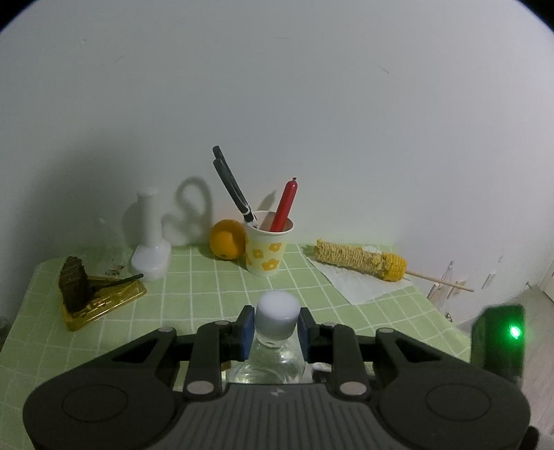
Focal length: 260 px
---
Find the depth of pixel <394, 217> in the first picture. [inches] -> 20.4 inches
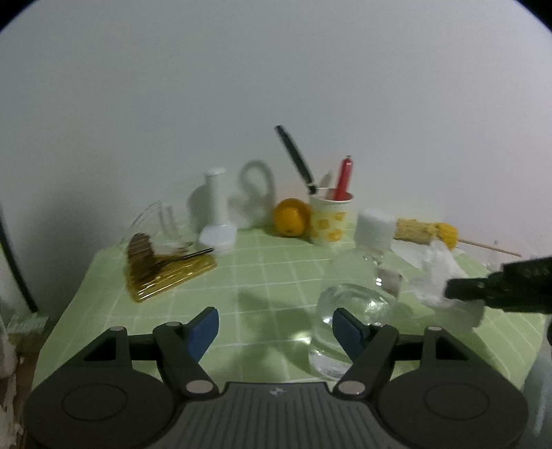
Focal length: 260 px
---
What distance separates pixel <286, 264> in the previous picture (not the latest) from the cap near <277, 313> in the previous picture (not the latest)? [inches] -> 11.3 inches
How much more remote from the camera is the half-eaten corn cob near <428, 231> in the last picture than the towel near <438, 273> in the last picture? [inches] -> 7.9 inches
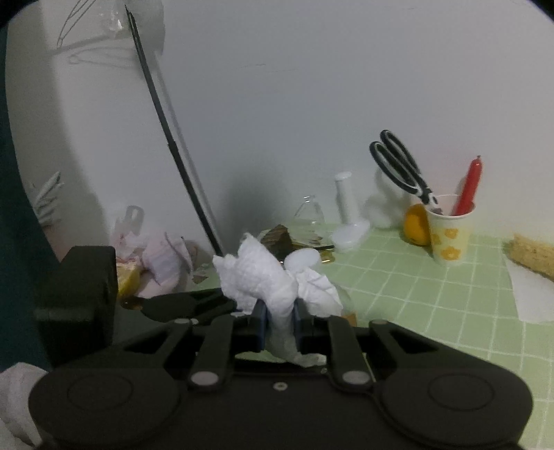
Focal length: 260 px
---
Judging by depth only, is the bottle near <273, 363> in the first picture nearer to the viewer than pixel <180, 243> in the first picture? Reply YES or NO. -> YES
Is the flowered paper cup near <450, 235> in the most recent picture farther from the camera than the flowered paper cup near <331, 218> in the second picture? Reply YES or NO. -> NO
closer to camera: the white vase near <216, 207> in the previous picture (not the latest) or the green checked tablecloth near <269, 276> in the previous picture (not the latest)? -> the green checked tablecloth
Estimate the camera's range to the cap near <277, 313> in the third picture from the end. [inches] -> 5.4 inches
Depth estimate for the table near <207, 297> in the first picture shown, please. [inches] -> 13.0 inches
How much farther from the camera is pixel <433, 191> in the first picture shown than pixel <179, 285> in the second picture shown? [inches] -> 8.2 inches
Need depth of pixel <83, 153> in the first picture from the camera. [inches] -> 11.2 inches
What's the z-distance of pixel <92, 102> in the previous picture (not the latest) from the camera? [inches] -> 11.6 inches
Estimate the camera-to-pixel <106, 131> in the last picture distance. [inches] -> 24.8 inches
